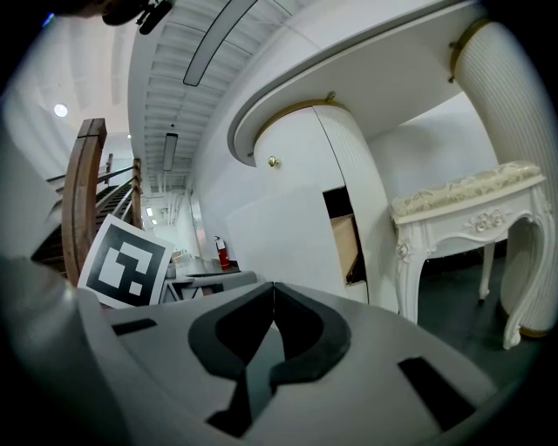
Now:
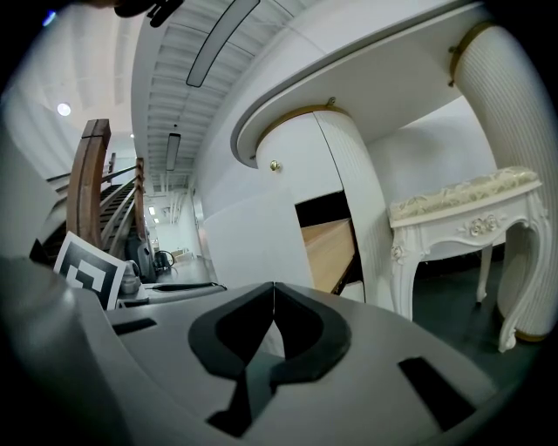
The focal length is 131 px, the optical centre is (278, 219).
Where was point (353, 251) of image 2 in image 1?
[356, 249]
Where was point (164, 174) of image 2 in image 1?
[161, 175]
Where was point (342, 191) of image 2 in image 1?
[344, 186]
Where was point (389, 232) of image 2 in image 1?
[392, 229]
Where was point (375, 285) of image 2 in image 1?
[378, 284]
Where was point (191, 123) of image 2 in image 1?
[188, 122]
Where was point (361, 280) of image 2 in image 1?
[364, 280]
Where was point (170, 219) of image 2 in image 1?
[168, 220]
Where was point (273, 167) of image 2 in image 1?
[271, 163]
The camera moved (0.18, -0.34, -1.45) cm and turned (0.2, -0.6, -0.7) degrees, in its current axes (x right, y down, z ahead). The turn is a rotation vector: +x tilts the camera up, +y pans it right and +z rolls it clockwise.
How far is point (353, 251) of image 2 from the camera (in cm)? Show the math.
Same point in image 1: (356, 249)
Lens distortion: too large to triangulate
Estimated depth ≈ 27.6 cm
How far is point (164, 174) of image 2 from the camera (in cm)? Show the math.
Same point in image 1: (161, 175)
Lens distortion: too large to triangulate
Estimated depth ≈ 289.8 cm
